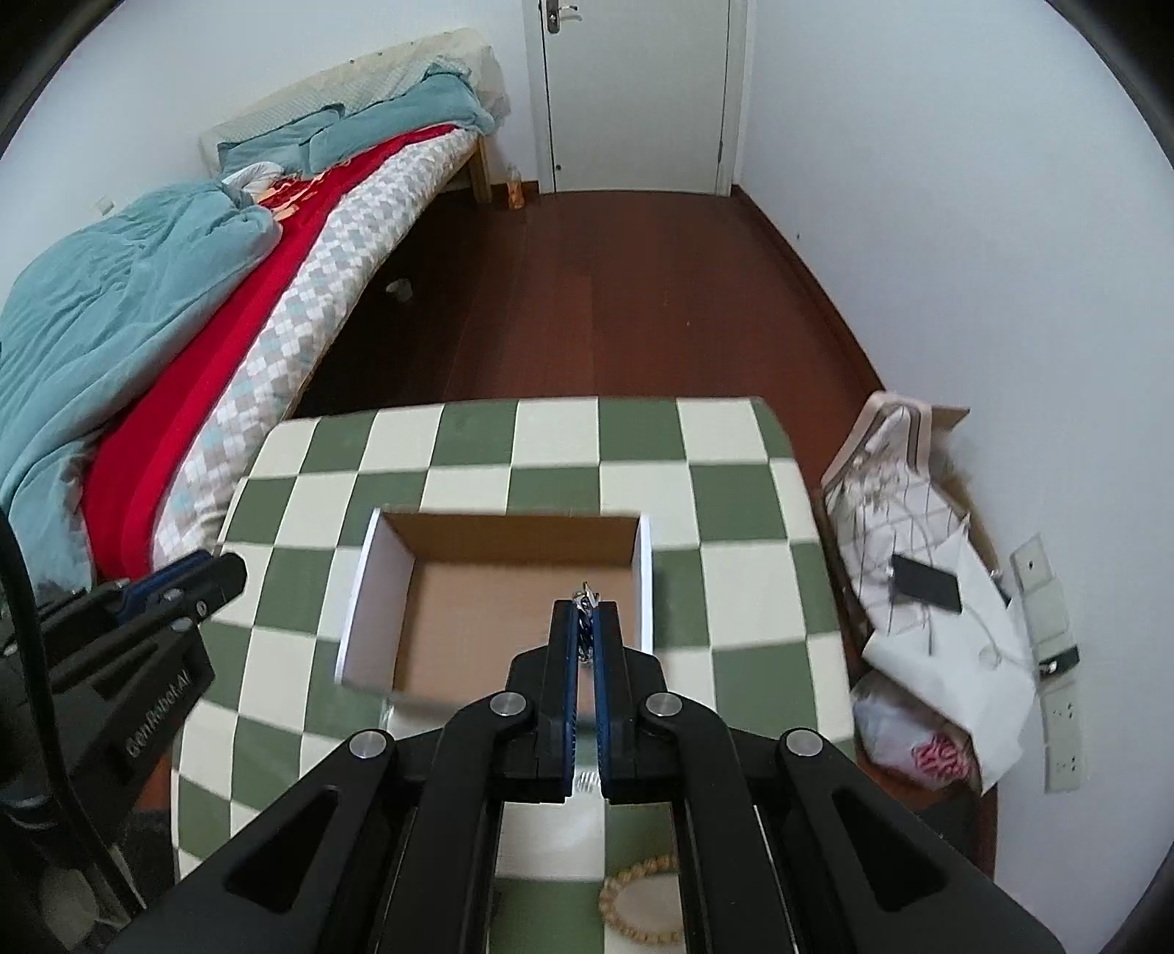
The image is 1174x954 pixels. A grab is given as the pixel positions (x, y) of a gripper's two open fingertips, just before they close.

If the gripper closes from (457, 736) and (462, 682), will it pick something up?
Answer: Yes

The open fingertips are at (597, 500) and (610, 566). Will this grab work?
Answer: No

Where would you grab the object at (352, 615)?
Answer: [[497, 569], [502, 504]]

